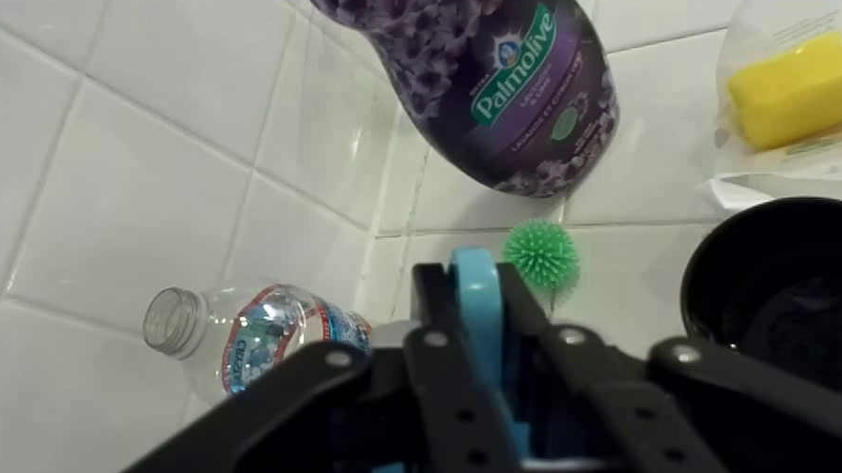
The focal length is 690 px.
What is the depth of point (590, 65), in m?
0.360
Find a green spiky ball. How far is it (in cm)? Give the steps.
Pixel: (539, 246)
Edges: (516, 226), (573, 285)
Size in the image = √((573 - 516)² + (285 - 226)²) = 82 px
True size ≈ 4.6 cm
Distance = focal length × true size / size in the image = 690 × 4.6 / 82 = 38.7 cm
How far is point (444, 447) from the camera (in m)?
0.091
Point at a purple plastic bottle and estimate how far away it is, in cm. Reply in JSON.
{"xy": [476, 28], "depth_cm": 30.7}
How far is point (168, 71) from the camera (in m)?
0.372
